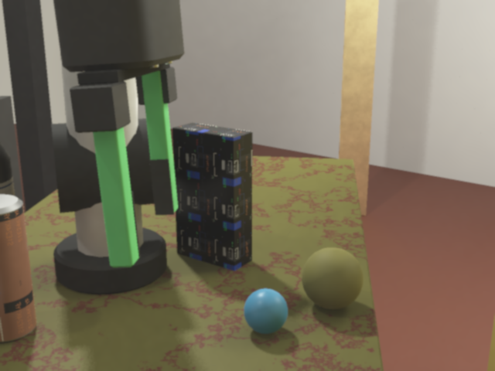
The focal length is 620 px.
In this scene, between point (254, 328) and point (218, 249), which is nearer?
point (254, 328)

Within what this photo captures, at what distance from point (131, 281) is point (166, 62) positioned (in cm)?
36.5

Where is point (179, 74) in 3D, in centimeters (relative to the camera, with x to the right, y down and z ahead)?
(-52.5, -86.1, 483.1)

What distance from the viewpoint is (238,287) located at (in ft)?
2.297

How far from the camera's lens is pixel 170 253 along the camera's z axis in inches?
31.14

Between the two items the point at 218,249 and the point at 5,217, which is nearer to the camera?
the point at 5,217

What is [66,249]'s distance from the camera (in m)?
0.717

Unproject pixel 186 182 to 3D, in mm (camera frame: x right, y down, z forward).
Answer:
(-74, -4, 751)

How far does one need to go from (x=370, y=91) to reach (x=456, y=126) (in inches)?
37.19

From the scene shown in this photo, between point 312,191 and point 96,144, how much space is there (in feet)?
2.427

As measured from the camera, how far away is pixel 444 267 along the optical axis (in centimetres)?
250.5

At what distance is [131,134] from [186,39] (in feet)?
13.733

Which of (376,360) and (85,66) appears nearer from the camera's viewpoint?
(85,66)

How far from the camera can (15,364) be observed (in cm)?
55.7

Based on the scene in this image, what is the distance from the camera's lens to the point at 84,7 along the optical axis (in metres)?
0.314

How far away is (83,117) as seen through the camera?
308mm

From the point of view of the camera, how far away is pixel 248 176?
2.398ft
